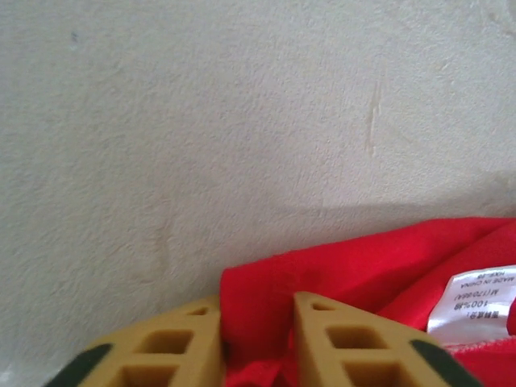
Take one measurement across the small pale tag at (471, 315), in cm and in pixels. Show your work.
Real size ≈ 2.4 cm
Endpoints: (470, 271), (472, 344)
Size in pixels = √((472 − 470)² + (344 − 271)²) = 73 px
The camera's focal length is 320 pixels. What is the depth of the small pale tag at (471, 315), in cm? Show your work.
Distance from the camera = focal length × real size / size in pixels = 320 × 2.4 / 73 = 10.5 cm
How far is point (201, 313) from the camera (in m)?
0.080
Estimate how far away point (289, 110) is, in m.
0.095
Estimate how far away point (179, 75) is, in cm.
8.3
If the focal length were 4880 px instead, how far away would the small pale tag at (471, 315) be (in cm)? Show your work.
Distance from the camera = focal length × real size / size in pixels = 4880 × 2.4 / 73 = 160.4 cm
